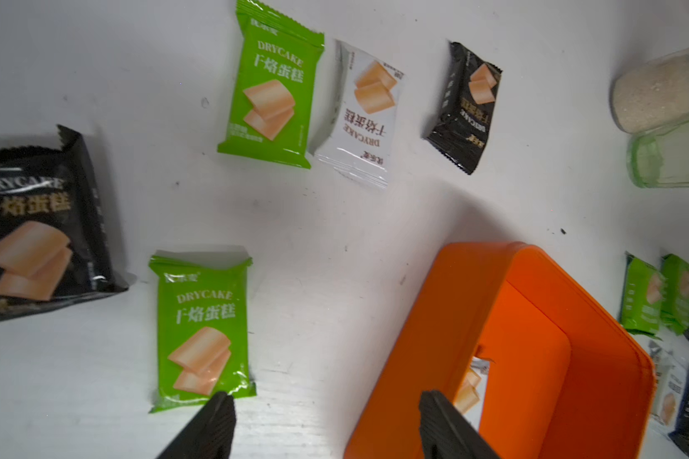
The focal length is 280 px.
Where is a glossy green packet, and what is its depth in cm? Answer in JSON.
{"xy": [642, 300], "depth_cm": 29.2}
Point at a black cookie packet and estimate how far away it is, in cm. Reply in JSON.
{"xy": [30, 191], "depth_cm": 12.1}
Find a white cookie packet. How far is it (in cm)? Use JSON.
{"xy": [356, 148], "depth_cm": 18.0}
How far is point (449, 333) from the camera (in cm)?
17.0
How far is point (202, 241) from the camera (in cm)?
16.1
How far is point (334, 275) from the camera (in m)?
0.187
